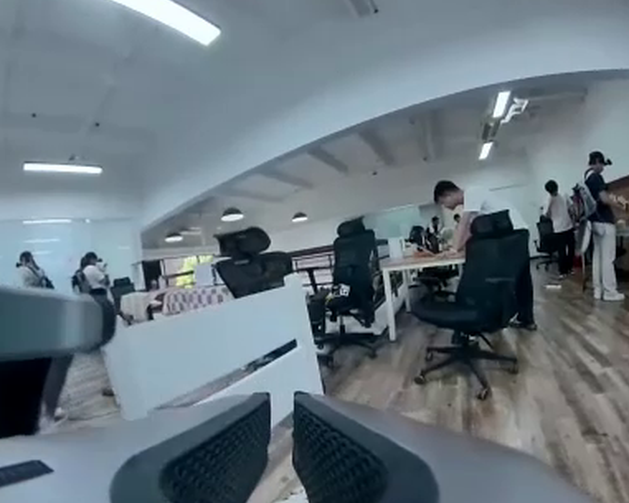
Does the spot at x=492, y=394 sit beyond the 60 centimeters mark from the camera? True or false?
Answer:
true
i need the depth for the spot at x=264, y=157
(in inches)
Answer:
113.4 inches
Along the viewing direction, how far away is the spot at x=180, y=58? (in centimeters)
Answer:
236.3 centimeters
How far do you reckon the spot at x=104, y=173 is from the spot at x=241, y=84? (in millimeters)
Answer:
3392 millimeters
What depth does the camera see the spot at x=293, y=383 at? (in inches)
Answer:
16.3 inches
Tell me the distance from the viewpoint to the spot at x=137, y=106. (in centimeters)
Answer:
288.9 centimeters
